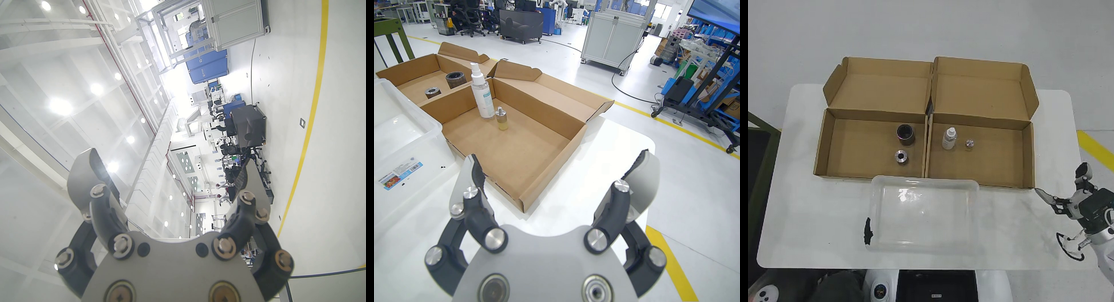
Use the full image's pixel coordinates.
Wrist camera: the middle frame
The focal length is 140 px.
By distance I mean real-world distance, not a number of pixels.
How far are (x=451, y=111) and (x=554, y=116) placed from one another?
0.910 ft

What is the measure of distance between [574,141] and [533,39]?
4594 millimetres

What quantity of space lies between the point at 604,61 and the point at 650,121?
4.965 feet

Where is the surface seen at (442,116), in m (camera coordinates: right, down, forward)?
(-0.286, -0.077, 0.348)

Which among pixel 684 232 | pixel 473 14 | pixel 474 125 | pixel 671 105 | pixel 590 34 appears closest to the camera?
pixel 474 125

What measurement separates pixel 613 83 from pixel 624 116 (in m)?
0.895

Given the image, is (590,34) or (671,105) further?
(590,34)

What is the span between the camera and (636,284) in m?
0.054

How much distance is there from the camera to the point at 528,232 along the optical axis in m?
0.227

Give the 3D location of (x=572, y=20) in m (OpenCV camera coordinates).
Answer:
(0.905, -5.702, 5.906)

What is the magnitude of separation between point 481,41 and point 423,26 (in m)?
2.919

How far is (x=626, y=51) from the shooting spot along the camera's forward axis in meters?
2.132

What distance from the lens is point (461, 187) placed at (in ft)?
0.284

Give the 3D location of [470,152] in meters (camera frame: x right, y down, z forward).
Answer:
(-0.189, 0.016, 0.313)

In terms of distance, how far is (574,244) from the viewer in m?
0.056

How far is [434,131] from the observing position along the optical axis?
0.216 metres

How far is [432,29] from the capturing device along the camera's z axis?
144.65 inches

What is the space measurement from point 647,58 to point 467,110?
4775 mm

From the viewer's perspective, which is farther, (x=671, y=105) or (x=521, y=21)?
(x=521, y=21)

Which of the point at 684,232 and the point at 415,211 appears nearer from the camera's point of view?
the point at 415,211

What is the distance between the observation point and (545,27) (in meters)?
4.137

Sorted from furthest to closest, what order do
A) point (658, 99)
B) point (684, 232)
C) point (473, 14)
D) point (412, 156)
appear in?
1. point (473, 14)
2. point (658, 99)
3. point (684, 232)
4. point (412, 156)

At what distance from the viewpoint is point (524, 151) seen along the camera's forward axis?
33.1 cm
